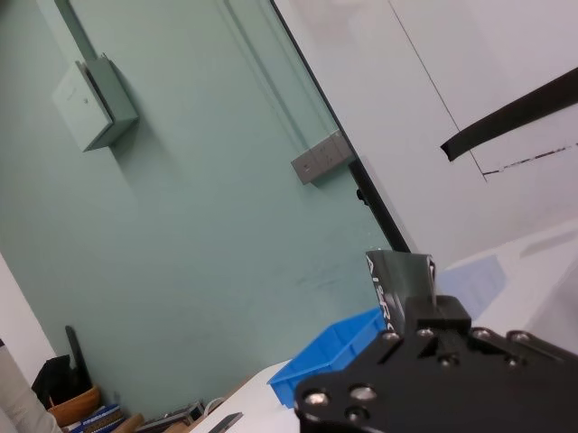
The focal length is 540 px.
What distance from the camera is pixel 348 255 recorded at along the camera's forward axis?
1682 mm

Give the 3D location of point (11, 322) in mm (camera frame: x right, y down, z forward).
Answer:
(-1471, 509, 2841)

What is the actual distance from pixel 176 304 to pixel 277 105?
954mm

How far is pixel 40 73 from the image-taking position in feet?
7.164

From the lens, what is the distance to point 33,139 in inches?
92.19

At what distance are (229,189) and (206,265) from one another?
337 mm

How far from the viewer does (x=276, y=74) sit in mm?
1611

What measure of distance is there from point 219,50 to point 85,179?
899mm

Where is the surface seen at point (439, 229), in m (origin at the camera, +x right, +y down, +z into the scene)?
(0.165, 0.007, 0.633)

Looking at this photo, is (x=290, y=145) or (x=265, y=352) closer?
(x=290, y=145)

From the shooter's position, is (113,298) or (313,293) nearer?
(313,293)

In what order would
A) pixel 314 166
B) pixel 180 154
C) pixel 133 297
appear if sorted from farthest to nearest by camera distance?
pixel 133 297, pixel 180 154, pixel 314 166

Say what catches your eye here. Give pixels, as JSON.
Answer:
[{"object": "blue bin", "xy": [335, 357]}, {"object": "poster", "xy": [402, 275]}]

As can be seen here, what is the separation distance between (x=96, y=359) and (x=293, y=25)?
228.0 centimetres

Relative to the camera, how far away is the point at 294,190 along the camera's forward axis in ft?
5.601

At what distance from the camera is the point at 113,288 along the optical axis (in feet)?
7.743

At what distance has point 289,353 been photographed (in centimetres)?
194.0

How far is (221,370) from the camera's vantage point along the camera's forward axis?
2.153 meters
